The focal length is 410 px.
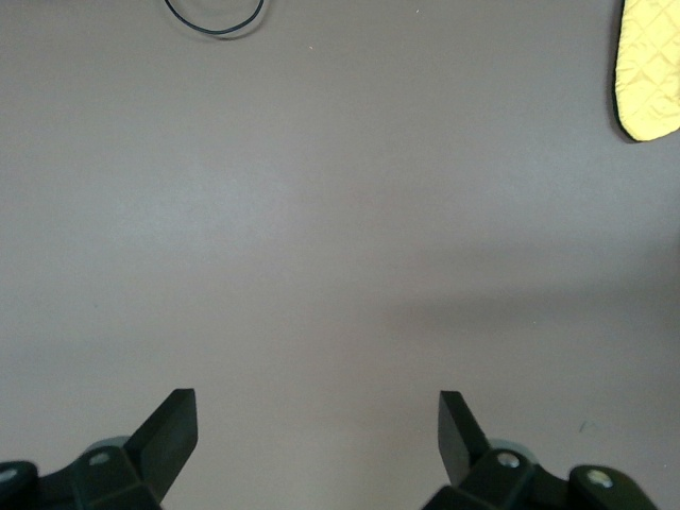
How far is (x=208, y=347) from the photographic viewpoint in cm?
60.9

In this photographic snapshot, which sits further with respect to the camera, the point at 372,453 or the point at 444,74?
the point at 372,453

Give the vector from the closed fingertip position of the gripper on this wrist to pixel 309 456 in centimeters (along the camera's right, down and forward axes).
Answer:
(-4.1, 23.6, 45.8)

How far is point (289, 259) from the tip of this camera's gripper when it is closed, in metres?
0.441

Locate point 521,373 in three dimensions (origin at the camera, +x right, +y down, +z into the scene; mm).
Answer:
(263, 169, 607)

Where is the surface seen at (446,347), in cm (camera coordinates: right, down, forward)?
(15.2, 13.0, 60.4)

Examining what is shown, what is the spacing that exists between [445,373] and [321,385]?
0.185 m

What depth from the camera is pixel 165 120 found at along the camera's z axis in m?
0.582

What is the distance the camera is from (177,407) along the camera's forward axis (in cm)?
13.7

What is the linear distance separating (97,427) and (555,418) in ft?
2.277

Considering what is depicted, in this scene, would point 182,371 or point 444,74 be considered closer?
point 444,74

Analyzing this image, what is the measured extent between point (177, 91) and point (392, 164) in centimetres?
32.0

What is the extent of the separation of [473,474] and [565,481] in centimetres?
2.3

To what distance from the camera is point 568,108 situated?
574 mm

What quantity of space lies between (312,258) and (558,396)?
419 millimetres

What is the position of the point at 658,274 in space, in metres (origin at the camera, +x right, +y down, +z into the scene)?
(0.457, 0.022, 0.593)

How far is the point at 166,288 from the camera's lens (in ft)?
1.977

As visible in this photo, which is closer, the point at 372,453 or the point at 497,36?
the point at 497,36

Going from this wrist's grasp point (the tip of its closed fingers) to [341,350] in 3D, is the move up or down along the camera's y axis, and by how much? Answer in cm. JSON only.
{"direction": "down", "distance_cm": 7.1}

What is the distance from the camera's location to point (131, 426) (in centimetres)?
62.2

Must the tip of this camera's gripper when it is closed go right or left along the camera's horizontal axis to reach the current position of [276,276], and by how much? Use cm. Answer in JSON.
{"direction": "left", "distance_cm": 8.6}

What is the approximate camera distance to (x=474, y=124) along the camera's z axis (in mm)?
577

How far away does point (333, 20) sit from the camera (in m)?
0.567

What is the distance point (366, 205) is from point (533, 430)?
421 mm

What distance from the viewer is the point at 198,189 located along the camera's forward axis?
0.590m
